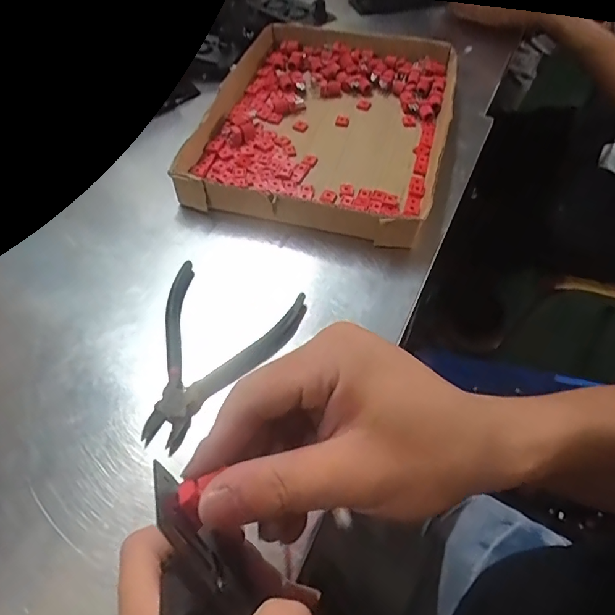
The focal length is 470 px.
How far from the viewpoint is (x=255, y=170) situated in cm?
45.4

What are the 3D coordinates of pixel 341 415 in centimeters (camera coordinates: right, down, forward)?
(1.3, 4.1, 18.1)

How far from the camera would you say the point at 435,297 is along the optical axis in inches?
48.12

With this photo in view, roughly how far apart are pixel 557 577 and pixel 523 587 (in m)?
0.032

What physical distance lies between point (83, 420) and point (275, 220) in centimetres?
21.7

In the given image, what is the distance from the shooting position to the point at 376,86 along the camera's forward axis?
54.4 cm

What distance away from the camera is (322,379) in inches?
6.98

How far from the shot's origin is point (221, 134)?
478 millimetres

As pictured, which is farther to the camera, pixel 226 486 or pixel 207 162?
pixel 207 162

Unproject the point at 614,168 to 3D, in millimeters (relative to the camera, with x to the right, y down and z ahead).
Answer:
(490, -223, 750)

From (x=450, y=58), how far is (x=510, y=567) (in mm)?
543

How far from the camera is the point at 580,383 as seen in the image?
32.45 inches

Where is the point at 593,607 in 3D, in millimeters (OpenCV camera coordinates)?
(229, 239, 375)

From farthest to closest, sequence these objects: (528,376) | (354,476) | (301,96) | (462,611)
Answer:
(528,376), (301,96), (462,611), (354,476)

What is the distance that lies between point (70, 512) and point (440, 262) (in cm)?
97.8

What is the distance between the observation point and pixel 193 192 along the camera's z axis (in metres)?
0.415

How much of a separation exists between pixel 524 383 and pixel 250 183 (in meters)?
0.665

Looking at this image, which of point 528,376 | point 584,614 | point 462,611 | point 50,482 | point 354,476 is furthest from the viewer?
point 528,376

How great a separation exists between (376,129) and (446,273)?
67.8 cm

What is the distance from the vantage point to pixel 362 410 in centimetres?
17.8

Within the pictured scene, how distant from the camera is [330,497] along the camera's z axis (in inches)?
6.82

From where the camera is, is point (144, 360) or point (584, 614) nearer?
point (144, 360)

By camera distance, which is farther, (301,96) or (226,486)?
(301,96)
